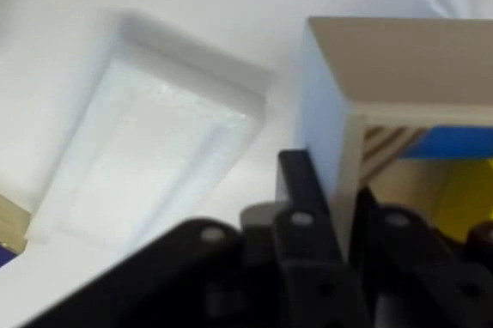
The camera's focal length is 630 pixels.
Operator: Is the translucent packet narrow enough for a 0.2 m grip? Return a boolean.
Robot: True
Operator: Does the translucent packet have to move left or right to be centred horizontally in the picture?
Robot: right
